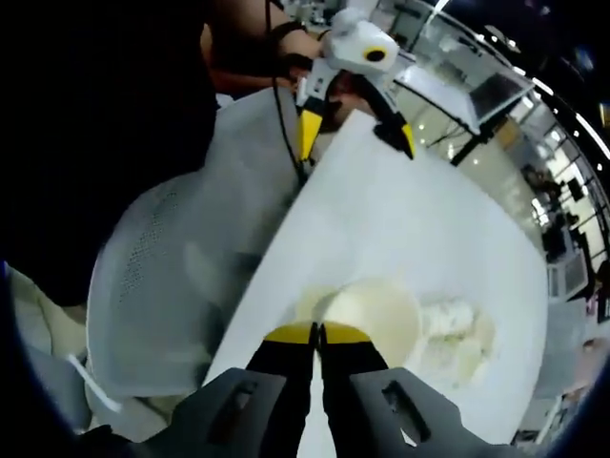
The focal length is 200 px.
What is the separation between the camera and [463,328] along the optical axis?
0.759 feet

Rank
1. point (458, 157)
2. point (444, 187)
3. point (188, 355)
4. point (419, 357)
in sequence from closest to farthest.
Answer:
point (188, 355) < point (419, 357) < point (444, 187) < point (458, 157)

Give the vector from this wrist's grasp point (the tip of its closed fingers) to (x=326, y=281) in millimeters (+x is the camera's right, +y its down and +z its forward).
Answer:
(6, 16, 164)

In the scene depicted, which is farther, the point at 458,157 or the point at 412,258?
the point at 458,157

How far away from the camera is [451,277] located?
33.7 cm

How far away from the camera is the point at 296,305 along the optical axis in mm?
269

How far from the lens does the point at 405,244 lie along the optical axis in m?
0.343

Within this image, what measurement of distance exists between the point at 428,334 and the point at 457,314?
5.8 cm

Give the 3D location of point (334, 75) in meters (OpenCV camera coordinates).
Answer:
(0.023, -0.184, 0.186)

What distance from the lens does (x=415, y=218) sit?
14.65 inches

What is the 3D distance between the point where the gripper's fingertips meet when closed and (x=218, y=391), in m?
0.093

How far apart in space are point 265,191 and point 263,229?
6.2 centimetres

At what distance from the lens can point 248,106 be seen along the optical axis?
209 millimetres

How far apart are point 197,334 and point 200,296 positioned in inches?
2.33

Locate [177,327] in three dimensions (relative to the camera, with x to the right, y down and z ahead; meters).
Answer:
(-0.180, 0.126, 0.200)

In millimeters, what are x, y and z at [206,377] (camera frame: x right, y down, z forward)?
(-152, 204, 200)

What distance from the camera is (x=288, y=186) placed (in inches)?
13.29

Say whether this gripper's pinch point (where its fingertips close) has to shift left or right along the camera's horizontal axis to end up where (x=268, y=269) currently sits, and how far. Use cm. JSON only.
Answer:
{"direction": "left", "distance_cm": 7.7}

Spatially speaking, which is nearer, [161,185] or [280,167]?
[161,185]

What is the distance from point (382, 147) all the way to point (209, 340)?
20.76 inches

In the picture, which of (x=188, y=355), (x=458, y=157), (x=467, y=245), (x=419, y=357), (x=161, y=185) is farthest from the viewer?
(x=458, y=157)

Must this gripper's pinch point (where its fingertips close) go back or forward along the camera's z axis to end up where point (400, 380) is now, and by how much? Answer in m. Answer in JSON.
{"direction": "back", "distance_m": 0.077}

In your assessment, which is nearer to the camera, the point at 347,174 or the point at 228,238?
the point at 228,238

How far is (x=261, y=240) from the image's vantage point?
1.044 ft

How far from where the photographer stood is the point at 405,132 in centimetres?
22.9

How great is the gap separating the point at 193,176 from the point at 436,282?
416 mm

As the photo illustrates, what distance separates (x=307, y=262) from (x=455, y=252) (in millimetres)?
323
